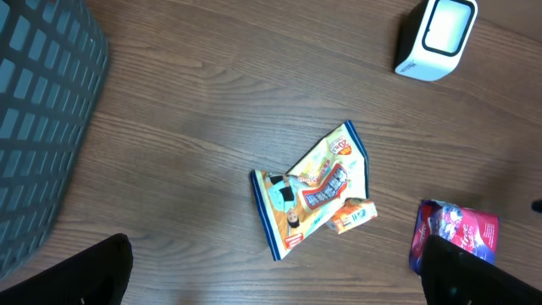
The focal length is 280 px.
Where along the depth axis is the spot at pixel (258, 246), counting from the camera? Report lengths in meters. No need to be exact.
0.45 meters.
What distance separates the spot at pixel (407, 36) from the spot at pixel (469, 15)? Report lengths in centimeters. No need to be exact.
9 centimeters.
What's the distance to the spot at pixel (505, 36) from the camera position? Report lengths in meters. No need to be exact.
0.55 meters.
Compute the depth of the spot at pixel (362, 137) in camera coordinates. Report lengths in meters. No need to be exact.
0.49 meters.
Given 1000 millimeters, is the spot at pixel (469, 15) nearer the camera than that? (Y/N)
Y.
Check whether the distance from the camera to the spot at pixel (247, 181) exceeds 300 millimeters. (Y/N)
Y.
